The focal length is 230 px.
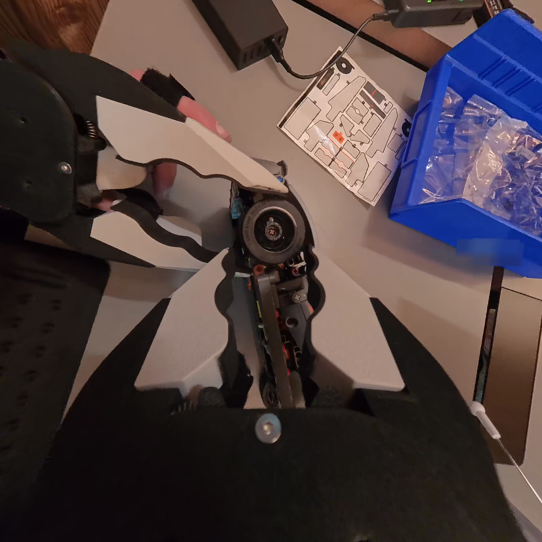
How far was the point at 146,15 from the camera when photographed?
253 mm

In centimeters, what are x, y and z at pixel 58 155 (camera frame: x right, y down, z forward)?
(-10.7, -5.8, 11.5)

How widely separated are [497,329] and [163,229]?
470 mm

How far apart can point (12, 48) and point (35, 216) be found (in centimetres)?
7.5

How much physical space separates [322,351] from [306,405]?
0.115m

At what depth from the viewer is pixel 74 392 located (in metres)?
0.225

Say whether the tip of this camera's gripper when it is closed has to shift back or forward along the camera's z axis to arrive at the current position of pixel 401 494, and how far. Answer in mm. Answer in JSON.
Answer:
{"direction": "back", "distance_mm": 112}

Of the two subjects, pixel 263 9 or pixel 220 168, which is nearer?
pixel 220 168

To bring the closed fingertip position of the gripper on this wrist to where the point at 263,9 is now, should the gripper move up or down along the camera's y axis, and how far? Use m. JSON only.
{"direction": "up", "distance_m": 0.277}

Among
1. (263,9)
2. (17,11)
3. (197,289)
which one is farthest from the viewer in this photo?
(17,11)

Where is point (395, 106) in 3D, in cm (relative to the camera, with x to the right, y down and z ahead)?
(17.4, -23.1, 31.9)

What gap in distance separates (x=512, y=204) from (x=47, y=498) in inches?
20.39

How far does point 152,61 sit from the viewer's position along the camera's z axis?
0.828 feet

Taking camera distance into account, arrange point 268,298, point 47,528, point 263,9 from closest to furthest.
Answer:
point 47,528 → point 268,298 → point 263,9

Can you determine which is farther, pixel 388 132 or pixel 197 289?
pixel 388 132

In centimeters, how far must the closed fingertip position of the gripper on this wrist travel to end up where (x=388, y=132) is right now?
29.0

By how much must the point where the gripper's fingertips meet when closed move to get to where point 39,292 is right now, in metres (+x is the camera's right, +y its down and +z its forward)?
(-0.210, 0.034, 0.054)

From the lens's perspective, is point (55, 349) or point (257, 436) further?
point (55, 349)

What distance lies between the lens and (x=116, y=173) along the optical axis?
142 mm

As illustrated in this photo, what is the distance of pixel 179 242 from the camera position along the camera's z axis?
15.0 centimetres

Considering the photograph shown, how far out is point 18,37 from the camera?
33.3 centimetres

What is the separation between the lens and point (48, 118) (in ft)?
0.352

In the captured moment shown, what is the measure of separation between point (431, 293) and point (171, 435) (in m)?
0.368

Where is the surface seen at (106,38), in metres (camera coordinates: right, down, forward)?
(-0.176, -0.249, 0.243)

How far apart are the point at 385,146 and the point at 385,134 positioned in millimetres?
16

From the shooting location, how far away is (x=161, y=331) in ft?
0.252

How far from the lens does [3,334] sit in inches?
7.83
